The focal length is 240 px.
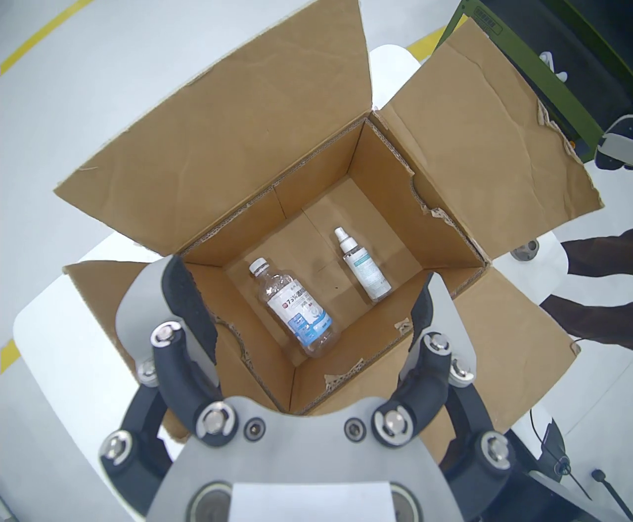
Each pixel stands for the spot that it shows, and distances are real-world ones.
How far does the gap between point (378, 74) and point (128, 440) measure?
0.61 metres

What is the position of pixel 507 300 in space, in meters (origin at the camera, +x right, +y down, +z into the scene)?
(0.221, 0.041, 0.251)

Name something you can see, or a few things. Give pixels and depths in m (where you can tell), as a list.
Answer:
- slim white spray bottle (364, 264): 0.389 m
- clear bottle (294, 309)

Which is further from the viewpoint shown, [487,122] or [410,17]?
[410,17]

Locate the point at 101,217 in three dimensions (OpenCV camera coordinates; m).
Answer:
(-0.185, -0.041, 0.201)

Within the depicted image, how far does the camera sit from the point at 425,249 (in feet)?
1.22

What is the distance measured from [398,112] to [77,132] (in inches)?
62.38

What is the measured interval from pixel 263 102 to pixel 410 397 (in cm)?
24.6

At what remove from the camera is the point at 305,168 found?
11.76 inches

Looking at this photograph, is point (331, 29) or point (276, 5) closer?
point (331, 29)

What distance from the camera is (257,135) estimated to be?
22.9 cm

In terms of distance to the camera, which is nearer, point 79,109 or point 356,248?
point 356,248

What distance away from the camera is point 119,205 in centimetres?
20.3

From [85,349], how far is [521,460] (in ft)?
3.87

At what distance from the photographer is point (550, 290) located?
427 millimetres

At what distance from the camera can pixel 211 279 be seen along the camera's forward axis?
0.34m

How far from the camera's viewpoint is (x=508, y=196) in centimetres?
24.4

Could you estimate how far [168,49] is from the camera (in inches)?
44.64
